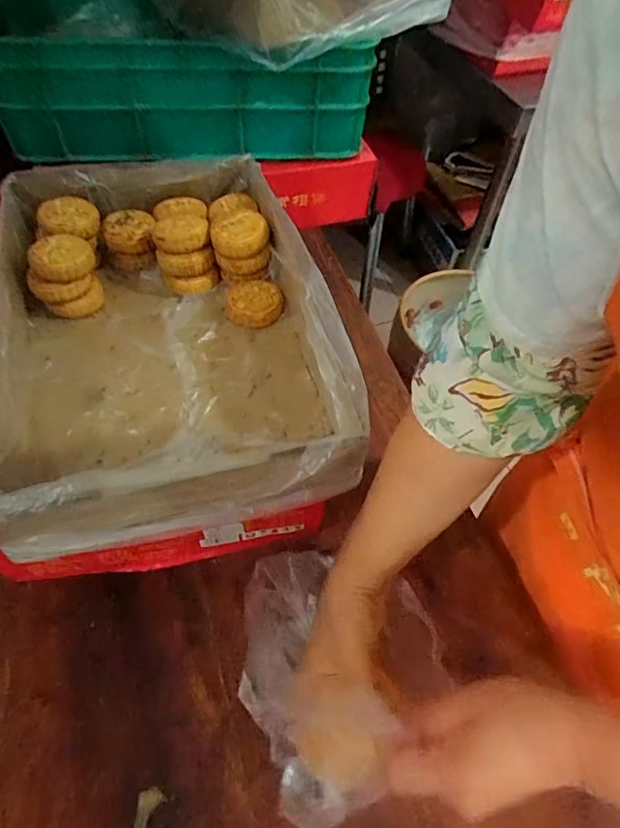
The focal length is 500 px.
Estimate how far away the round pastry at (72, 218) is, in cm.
58.4
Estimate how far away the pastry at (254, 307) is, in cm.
59.7
